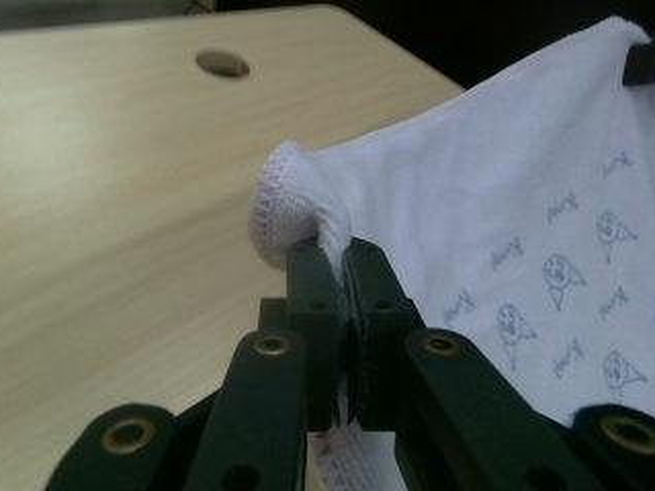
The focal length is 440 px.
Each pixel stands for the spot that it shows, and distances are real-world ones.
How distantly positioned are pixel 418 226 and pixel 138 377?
0.442 feet

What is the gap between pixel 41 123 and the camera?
264 mm

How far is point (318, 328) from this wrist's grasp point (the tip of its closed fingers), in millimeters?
36

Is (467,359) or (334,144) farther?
(334,144)

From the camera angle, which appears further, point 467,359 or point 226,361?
point 226,361

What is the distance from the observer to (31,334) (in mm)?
182

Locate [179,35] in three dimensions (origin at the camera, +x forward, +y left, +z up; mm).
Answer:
(393, 136, 192)

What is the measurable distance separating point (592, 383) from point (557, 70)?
0.505 feet

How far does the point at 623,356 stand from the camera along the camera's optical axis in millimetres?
221

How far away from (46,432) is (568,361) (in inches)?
8.63

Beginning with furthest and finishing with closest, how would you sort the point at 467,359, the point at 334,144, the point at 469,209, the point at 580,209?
the point at 334,144, the point at 580,209, the point at 469,209, the point at 467,359

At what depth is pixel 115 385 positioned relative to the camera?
181 millimetres

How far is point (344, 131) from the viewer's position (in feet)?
1.233

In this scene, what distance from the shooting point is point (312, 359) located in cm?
7.8

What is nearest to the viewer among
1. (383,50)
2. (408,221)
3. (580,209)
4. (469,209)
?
(408,221)

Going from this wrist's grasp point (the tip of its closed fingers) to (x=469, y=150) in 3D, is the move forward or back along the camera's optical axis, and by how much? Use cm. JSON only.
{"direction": "forward", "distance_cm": 8.4}

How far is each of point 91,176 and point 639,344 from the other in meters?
0.304

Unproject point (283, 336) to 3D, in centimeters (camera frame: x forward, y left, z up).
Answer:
(7.3, 0.7, -1.5)

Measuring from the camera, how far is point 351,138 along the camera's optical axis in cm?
37.3

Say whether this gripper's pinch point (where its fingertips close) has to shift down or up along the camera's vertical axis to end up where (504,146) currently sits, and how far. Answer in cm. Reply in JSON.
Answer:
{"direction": "up", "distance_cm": 5.2}

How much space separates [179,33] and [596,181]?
0.354 m

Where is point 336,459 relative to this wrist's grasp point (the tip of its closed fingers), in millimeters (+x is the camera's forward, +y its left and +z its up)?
(-23, -2, -37)

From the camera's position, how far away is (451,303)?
0.587 feet

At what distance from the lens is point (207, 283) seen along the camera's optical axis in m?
0.230

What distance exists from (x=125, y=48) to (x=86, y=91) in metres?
0.075

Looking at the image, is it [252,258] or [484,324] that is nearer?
[484,324]

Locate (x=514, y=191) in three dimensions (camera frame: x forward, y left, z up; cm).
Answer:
(20.9, -8.4, 2.5)
